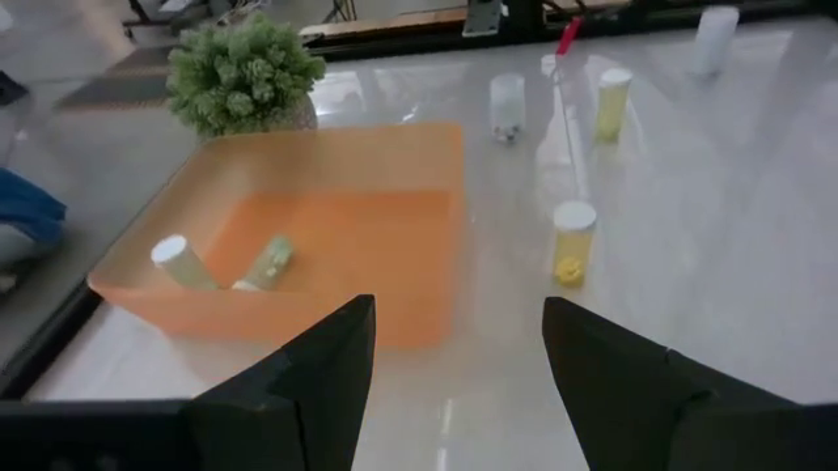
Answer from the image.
the orange bin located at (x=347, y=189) depth along approach from the jaw tips (cm) = 31
the orange bin side-to-side offset relative to the gripper (cm; positive means right) = -8
the small bottle located at (x=574, y=215) distance from fingertips (cm) = 19
